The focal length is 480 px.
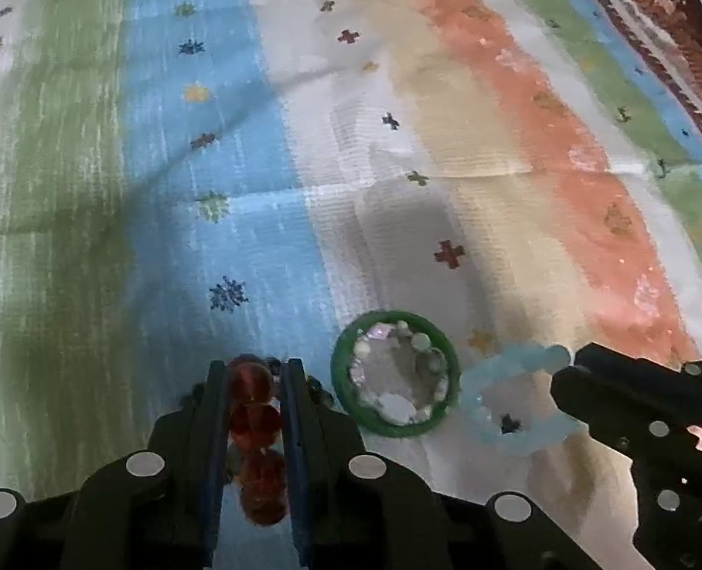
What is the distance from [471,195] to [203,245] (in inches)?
7.49

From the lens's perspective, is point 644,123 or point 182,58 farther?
point 644,123

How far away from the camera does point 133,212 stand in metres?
0.271

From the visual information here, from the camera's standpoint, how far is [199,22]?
0.365m

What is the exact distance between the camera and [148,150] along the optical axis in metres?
0.294

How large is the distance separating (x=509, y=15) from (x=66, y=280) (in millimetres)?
557

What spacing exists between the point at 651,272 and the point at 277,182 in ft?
1.067

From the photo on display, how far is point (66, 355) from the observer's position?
22.3 centimetres

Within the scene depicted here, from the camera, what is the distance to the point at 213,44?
1.163 ft

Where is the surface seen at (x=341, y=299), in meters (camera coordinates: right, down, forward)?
(-0.005, 0.008, 0.277)

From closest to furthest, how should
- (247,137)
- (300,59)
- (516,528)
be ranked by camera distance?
(516,528)
(247,137)
(300,59)

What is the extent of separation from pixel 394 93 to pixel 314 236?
0.158m

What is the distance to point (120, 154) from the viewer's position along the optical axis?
0.287 m

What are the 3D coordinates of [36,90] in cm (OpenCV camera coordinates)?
(-24.4, -15.6, 29.4)

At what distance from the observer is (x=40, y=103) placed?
0.950 feet

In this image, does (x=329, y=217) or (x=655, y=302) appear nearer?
(x=329, y=217)

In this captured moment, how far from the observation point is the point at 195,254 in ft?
0.886

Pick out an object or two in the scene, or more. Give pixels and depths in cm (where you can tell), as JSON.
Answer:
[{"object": "pale blue bead bracelet", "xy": [517, 397]}, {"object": "green bangle", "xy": [395, 374]}, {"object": "striped cloth", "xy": [61, 184], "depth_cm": 26.7}]
